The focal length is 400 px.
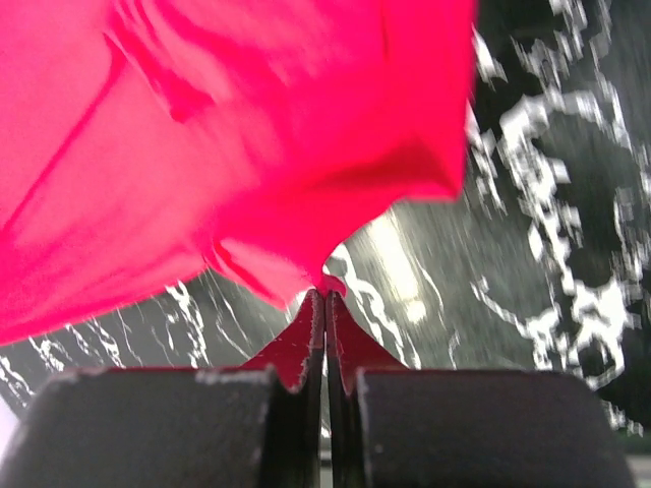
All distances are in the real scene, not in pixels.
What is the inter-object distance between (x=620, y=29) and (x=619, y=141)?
49 mm

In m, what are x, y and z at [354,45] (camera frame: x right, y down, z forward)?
(0.014, -0.111, 0.217)

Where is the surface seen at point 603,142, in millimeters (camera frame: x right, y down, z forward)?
(135, -52, 194)

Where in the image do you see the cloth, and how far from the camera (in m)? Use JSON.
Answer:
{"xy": [223, 133], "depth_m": 0.272}

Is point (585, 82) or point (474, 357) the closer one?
point (585, 82)

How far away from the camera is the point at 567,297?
231mm

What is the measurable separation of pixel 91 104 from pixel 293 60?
0.182 m

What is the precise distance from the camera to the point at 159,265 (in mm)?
341

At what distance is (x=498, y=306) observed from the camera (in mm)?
250

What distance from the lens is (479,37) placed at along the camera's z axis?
0.197 metres

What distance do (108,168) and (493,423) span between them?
0.365m

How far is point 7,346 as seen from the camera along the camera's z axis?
0.568 m

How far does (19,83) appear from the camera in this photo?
32.7 centimetres

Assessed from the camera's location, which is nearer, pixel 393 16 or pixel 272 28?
pixel 393 16

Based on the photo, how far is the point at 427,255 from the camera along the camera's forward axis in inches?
10.06

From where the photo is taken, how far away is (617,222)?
0.205 meters

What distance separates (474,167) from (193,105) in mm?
188

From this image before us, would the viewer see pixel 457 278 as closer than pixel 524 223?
No
